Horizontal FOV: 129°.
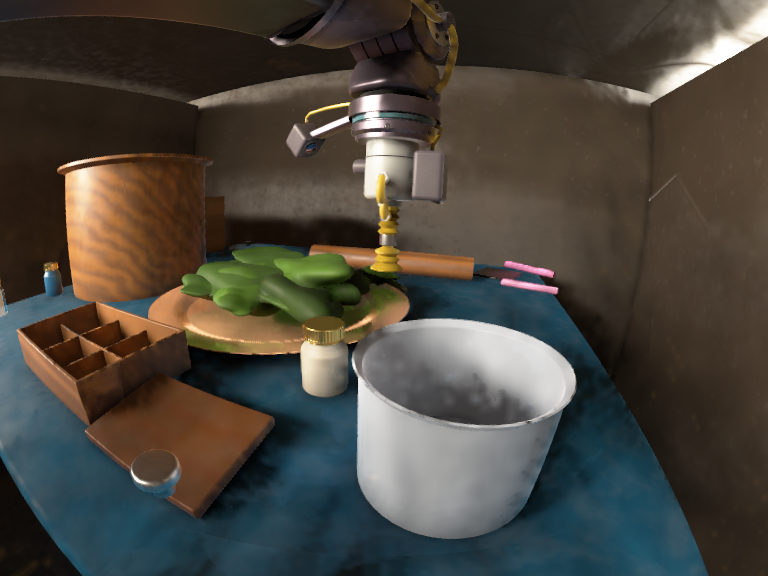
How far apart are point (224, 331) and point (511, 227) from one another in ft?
4.29

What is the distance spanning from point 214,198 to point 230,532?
4.519 ft

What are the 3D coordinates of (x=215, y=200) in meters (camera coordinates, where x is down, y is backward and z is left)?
(-0.373, -1.303, 0.719)

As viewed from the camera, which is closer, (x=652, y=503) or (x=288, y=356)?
(x=652, y=503)

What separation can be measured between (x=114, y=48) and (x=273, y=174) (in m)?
1.09

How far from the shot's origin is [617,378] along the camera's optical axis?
1.42 metres

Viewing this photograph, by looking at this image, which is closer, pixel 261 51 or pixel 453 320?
pixel 453 320

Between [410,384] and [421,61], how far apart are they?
29.4 cm

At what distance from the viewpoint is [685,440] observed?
0.74m

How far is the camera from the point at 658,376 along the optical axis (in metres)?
1.02

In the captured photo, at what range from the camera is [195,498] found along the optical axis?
0.20 metres

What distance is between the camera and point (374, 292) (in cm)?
80.1

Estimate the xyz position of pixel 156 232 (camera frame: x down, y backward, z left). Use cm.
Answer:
(-13.4, -69.1, 54.9)

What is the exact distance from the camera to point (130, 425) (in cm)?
26.2

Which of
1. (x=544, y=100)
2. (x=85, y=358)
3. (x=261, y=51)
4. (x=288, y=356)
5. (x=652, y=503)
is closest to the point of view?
(x=652, y=503)

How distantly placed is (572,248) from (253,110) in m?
1.84

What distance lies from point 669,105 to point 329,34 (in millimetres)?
1601

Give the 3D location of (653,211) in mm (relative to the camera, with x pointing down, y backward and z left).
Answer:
(-349, -1190, -1229)

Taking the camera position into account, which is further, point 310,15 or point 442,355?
point 442,355

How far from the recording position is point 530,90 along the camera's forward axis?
1282 millimetres

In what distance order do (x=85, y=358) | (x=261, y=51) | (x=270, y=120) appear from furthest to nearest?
(x=270, y=120)
(x=261, y=51)
(x=85, y=358)

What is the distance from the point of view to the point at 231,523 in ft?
0.66

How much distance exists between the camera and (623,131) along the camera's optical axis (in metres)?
1.20
